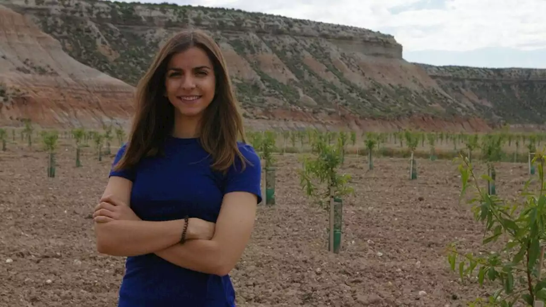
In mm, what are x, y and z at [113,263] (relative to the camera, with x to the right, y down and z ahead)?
(-1851, 1278, 6746)

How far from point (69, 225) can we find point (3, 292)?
144 inches

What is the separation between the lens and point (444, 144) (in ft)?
174

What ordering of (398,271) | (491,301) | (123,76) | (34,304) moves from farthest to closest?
(123,76) → (398,271) → (34,304) → (491,301)

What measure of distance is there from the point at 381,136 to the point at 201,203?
126 feet

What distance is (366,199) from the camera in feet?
43.7

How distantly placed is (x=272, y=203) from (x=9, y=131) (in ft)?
130

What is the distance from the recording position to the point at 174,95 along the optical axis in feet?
7.65

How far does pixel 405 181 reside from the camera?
1775 cm

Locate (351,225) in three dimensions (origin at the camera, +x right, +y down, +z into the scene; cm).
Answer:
(132, 122, 984)

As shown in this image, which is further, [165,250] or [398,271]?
[398,271]

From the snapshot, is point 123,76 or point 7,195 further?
point 123,76

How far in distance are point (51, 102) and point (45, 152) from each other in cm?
2797

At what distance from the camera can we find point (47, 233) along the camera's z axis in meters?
8.55

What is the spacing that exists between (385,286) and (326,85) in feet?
240

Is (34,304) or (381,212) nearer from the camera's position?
(34,304)

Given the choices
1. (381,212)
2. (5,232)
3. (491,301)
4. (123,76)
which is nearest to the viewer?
(491,301)

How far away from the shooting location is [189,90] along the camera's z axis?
2.30 metres

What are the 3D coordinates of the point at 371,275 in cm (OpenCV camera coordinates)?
(110, 137, 653)

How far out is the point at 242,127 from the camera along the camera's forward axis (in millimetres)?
2445

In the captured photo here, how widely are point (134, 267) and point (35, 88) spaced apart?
5609 centimetres

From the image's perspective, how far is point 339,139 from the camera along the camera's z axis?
10.8 metres

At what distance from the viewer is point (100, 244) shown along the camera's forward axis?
226cm
